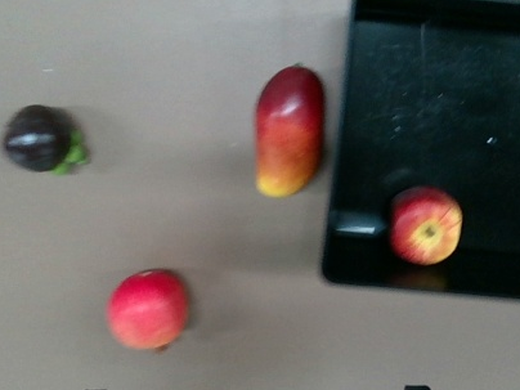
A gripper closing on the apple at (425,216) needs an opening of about 6 centimeters.
